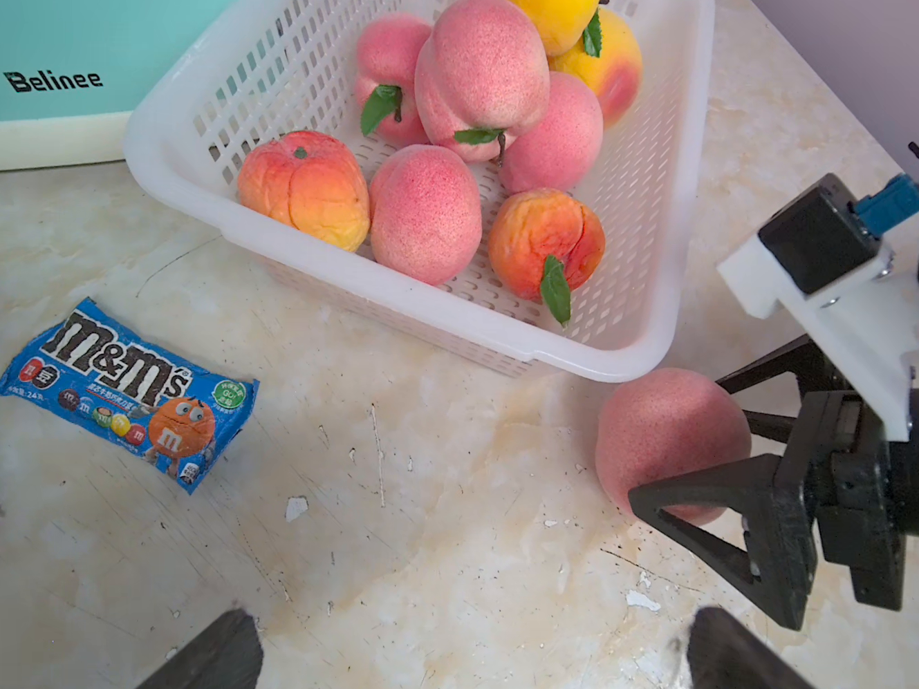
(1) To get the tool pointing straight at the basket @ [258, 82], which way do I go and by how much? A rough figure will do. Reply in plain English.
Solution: 115 mm left and 108 mm up, roughly.
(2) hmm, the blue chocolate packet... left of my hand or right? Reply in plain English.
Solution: For the blue chocolate packet, it's left.
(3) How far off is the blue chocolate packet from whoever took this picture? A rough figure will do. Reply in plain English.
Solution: Roughly 243 mm from the viewpoint.
